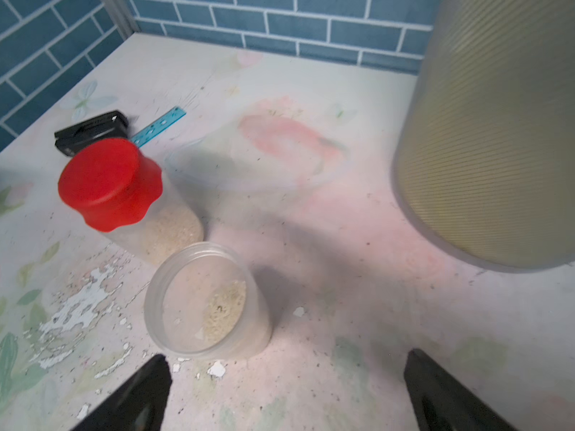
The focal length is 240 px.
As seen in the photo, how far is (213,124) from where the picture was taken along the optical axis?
0.408 meters

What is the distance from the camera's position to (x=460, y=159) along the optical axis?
7.58 inches

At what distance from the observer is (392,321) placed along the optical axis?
0.802ft

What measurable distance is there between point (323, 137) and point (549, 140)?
0.850 feet

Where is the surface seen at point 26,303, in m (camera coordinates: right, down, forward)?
(-0.314, 0.098, 0.279)

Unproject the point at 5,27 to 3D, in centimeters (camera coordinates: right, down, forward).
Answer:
(-49.1, -30.4, 41.9)

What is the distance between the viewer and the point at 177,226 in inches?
9.46

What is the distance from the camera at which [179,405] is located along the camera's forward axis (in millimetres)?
221

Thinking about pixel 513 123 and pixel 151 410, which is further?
pixel 513 123

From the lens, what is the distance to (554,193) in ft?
0.536

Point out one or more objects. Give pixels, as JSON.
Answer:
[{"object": "little rice", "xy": [226, 309]}, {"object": "lidless clear jar", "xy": [205, 302]}]

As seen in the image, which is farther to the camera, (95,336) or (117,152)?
(95,336)

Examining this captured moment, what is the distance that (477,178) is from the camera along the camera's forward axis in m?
0.191

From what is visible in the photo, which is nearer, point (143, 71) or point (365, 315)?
point (365, 315)

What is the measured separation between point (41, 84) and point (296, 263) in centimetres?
61.7

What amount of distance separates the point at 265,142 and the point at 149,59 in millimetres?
374

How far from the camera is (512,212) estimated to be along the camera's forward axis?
0.626 feet

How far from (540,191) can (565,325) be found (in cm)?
16.1
